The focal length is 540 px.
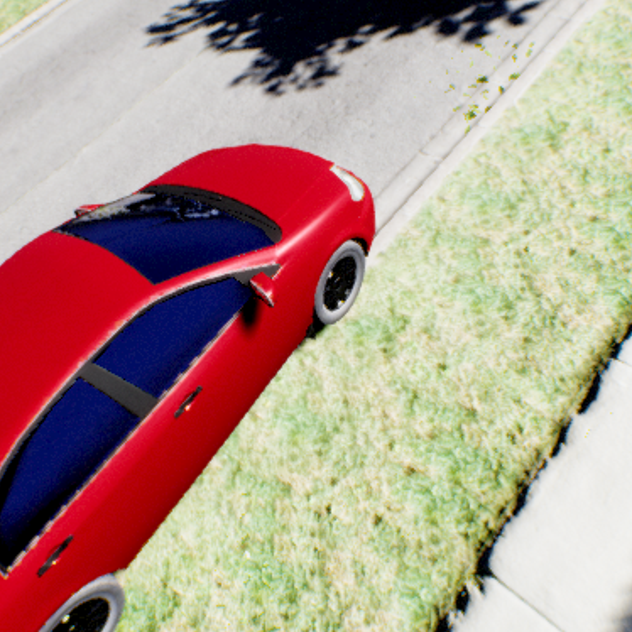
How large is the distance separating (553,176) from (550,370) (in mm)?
1985

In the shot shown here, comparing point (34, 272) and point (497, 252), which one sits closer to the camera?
point (34, 272)

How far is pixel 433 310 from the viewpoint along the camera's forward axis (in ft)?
14.9

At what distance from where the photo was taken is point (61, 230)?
3.83m

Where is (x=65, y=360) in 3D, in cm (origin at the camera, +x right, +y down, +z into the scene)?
(-142, 25, 293)

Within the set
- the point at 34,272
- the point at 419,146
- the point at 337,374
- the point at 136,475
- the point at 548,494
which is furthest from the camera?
the point at 419,146

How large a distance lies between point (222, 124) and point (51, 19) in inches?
226

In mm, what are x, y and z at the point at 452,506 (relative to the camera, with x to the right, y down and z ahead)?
(873, 1238, 3713)

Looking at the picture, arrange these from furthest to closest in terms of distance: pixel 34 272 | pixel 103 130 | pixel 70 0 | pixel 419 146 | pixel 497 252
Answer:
pixel 70 0 → pixel 103 130 → pixel 419 146 → pixel 497 252 → pixel 34 272

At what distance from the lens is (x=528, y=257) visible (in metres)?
4.66

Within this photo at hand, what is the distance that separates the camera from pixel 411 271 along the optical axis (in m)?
4.79

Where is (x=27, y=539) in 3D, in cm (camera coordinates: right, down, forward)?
(-157, 121, 285)

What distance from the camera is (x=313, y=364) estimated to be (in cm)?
446

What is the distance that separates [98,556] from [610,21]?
7157 millimetres

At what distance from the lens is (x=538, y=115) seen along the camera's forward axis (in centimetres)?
555

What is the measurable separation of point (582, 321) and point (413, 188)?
2.07m

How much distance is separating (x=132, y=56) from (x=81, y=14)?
2.44 m

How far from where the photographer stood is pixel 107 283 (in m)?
3.25

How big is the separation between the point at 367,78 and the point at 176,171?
10.2ft

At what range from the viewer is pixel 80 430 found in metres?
2.97

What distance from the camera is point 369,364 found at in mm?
4374

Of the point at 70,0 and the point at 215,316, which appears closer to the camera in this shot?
the point at 215,316

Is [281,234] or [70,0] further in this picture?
[70,0]
